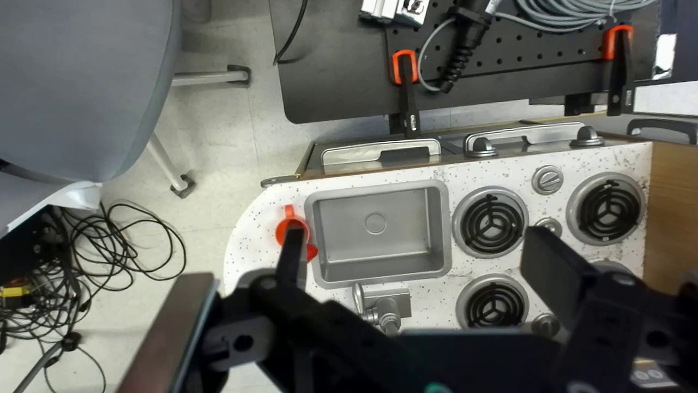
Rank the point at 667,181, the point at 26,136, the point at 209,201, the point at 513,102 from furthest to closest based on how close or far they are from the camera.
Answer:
the point at 209,201
the point at 513,102
the point at 26,136
the point at 667,181

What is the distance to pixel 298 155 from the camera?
4.087 ft

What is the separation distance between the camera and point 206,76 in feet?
3.486

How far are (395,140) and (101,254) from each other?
3.792 ft

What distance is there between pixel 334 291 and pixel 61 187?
50.0 cm

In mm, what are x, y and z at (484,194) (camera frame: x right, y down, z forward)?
(232, -5, 684)

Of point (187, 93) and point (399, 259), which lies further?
point (187, 93)

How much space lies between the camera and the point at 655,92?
116.5 centimetres

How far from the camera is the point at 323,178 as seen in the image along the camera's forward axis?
698 millimetres

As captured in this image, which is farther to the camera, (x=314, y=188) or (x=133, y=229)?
(x=133, y=229)

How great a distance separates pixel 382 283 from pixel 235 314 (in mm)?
651

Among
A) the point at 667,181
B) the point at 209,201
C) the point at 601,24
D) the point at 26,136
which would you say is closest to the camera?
the point at 601,24

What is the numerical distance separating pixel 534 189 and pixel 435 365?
0.689 metres

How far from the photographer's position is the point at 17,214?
0.628m

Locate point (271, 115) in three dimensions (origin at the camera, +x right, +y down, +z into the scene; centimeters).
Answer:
(-23.3, -24.8, 121.2)

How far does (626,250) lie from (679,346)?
0.742 meters

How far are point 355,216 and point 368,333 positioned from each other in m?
0.685

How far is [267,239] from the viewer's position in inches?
28.61

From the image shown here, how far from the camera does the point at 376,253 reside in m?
0.789

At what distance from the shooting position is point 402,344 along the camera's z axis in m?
0.084

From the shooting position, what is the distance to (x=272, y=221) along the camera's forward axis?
0.719m

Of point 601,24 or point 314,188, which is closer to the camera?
point 601,24

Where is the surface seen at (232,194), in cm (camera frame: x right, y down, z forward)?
(-38.1, -0.9, 130.9)
